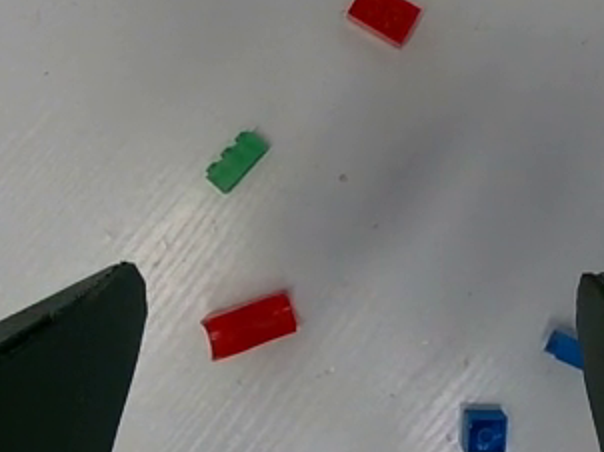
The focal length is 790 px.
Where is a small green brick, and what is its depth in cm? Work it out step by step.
Position in the image: (247, 147)
Edge pixels: (214, 185), (259, 137)
Span in pixels = sqrt((259 - 214)^2 + (185 - 137)^2) = 66 px
True span: about 2.5 cm
Depth = focal length * true span / span in pixels = 790 * 2.5 / 66 = 29.9 cm
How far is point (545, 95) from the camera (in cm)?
31.3
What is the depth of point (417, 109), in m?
0.308
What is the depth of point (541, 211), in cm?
31.2
